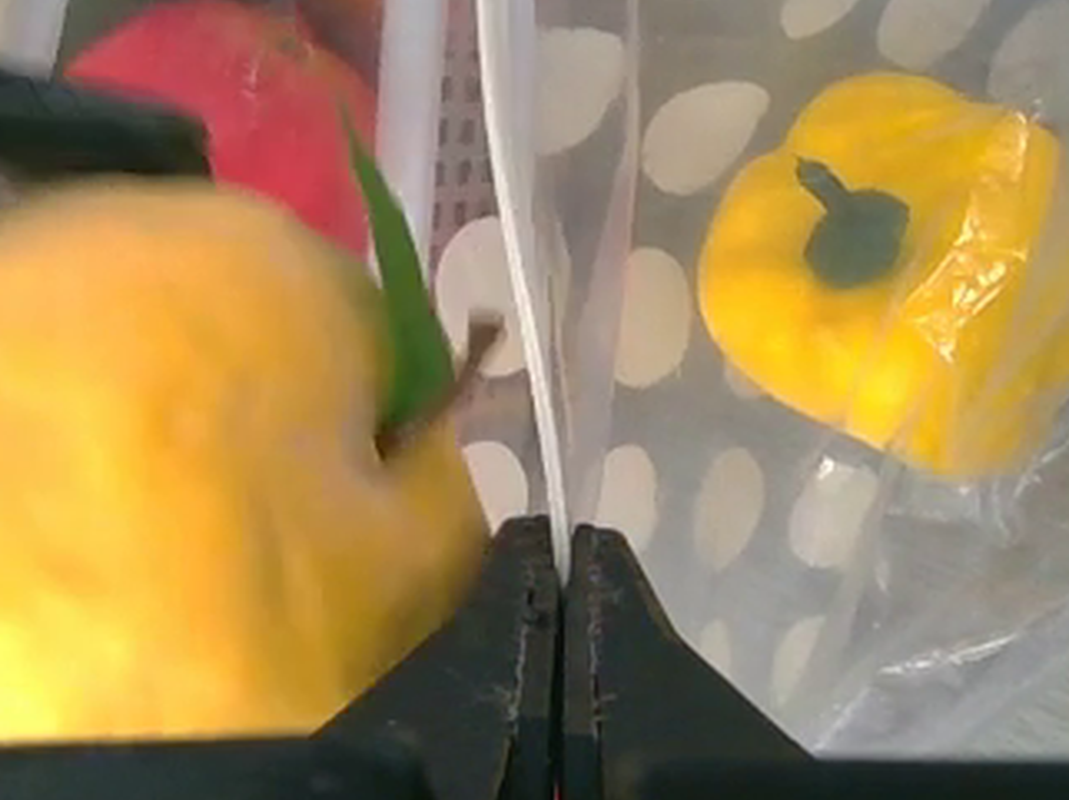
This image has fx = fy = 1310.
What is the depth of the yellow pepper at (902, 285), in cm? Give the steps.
Physical size ≈ 6.9 cm
Edges: (839, 427), (985, 103)
Size in pixels = √((985 - 839)² + (427 - 103)²) = 355 px
Depth = focal length × physical size / size in pixels = 1310 × 6.9 / 355 = 25.5 cm
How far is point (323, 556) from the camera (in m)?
0.114
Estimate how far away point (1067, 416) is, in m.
0.305
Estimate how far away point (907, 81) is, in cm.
25.7
